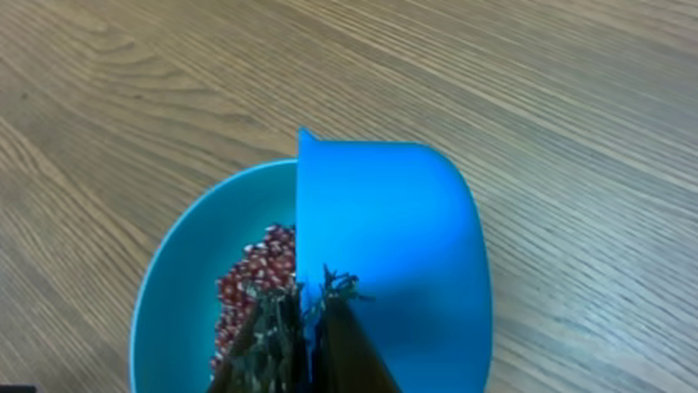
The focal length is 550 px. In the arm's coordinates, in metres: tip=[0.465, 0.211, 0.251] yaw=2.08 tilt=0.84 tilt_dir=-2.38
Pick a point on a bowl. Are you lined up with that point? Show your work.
Bowl: pixel (249, 204)
Spot straight below the gripper: (433, 329)
Gap right in the picture ≈ -0.090 m
Gap up in the picture ≈ 0.064 m
Picture right, in the arm's axes = (cos(yaw), sin(yaw)) = (cos(2.08), sin(2.08)) = (-0.487, 0.873)
Picture up, in the arm's axes = (-sin(yaw), cos(yaw)) = (-0.873, -0.487)
Move = gap right * picture right + gap up * picture up = -0.090 * (-0.487, 0.873) + 0.064 * (-0.873, -0.487) = (-0.012, -0.110) m
New position = tip + move = (0.465, 0.211) + (-0.012, -0.110) = (0.453, 0.101) m
Length of the move = sqrt((-0.012)^2 + (-0.110)^2) = 0.111 m
Lined up (within 0.02 m)? 0.111 >= 0.02, so no
